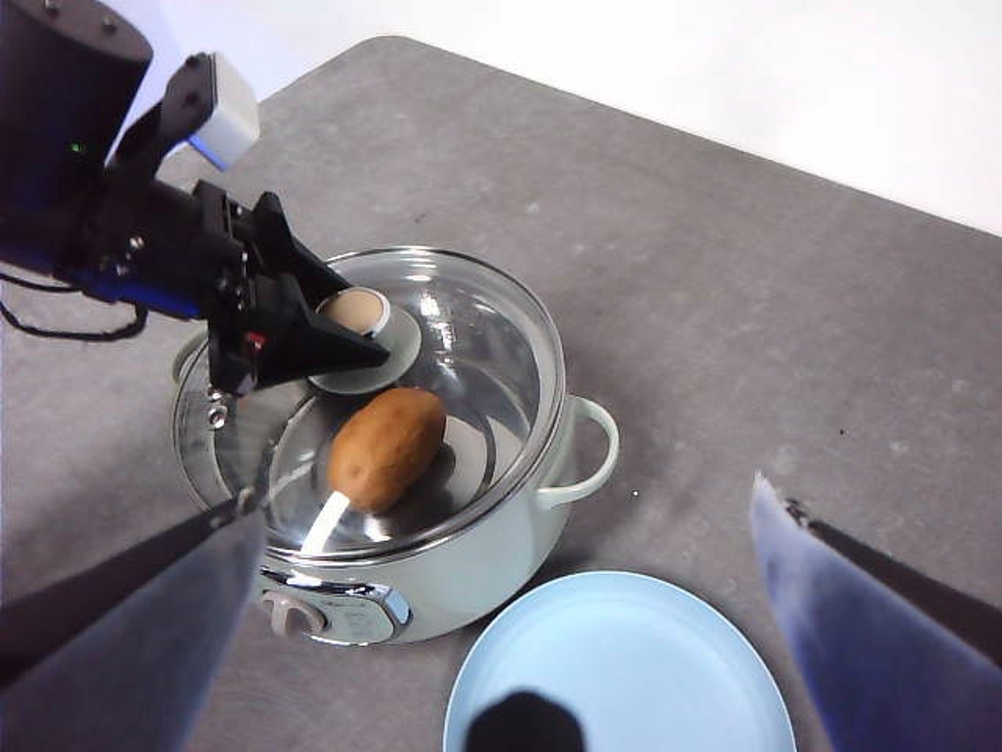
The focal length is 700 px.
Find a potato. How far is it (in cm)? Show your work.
Location: (384, 447)
Endpoints: (340, 492), (435, 397)
Size in the image = √((435 − 340)² + (492 − 397)²) = 134 px
True size ≈ 8.7 cm
Distance = focal length × true size ÷ size in the image = 700 × 8.7 ÷ 134 = 45.4 cm
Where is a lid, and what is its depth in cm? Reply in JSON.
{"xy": [487, 361], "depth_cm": 51.1}
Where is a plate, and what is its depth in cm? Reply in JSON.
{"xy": [627, 676], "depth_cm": 44.6}
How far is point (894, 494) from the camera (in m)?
0.511
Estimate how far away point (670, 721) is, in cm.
42.9
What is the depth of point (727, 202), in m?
0.723
